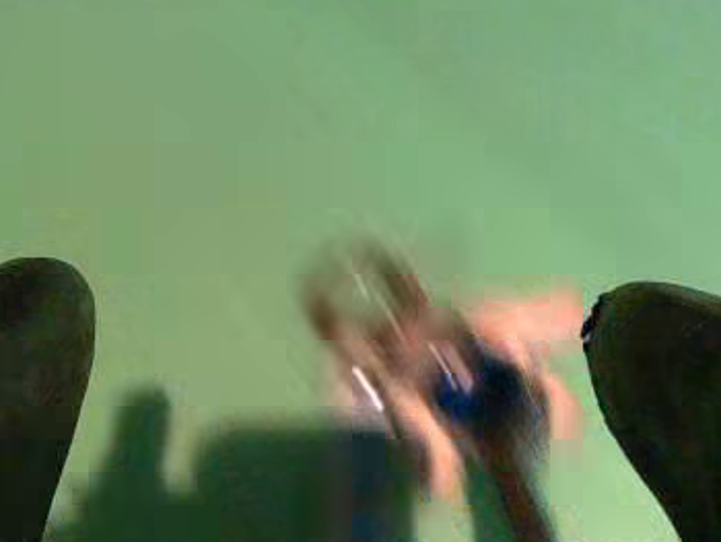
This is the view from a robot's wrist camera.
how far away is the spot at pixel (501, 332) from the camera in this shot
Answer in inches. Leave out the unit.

7.4

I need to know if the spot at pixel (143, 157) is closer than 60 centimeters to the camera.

Yes

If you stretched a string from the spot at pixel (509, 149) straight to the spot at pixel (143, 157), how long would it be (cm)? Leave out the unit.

9.9

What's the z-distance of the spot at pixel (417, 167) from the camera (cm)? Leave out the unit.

22.1

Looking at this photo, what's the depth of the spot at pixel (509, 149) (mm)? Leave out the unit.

223

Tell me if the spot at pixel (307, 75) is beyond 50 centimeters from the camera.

No

